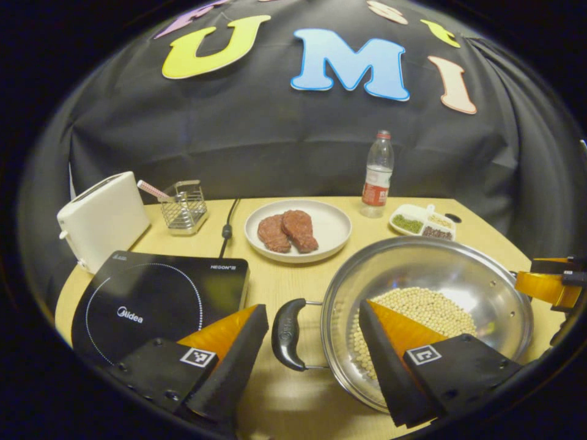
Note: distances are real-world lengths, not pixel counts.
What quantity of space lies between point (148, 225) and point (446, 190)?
38.43 inches

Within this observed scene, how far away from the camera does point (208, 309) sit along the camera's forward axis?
0.177m

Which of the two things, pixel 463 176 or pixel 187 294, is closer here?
pixel 187 294

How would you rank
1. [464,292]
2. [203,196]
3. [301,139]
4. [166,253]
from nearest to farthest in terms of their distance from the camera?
1. [464,292]
2. [166,253]
3. [301,139]
4. [203,196]

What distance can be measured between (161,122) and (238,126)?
0.839 feet

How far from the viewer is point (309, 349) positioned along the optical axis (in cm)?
18.9

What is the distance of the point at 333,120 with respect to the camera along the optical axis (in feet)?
1.528

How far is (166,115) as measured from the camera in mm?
405

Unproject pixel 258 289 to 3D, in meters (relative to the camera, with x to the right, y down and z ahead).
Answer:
(-0.055, 0.121, 0.278)

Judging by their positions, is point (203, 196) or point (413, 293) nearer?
point (413, 293)

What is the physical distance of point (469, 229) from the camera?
0.373 meters

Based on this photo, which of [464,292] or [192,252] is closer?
[464,292]

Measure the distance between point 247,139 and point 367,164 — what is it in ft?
1.067

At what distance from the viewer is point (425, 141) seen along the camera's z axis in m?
0.468

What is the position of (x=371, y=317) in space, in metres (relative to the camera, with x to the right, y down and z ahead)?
(0.053, 0.077, 0.112)

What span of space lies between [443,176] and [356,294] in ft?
2.010

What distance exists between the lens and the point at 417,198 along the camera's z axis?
1.800ft

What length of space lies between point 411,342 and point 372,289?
6.29 inches

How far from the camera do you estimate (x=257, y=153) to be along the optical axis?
510 millimetres

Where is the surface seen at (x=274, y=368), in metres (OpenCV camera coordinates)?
(-0.026, 0.193, 0.161)

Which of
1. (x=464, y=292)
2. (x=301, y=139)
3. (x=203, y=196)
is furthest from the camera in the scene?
(x=203, y=196)

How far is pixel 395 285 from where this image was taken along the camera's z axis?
0.768 ft

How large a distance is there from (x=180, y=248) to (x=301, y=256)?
269mm
